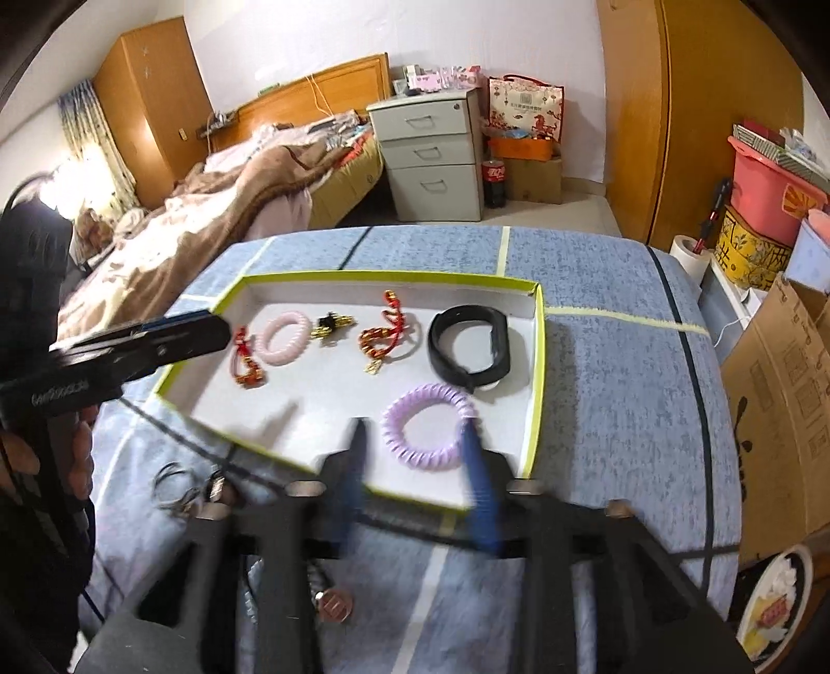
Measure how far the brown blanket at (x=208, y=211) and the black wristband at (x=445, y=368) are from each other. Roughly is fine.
about 1153 mm
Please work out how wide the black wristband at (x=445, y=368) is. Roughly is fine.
about 50 mm
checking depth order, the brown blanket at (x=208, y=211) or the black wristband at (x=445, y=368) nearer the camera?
the black wristband
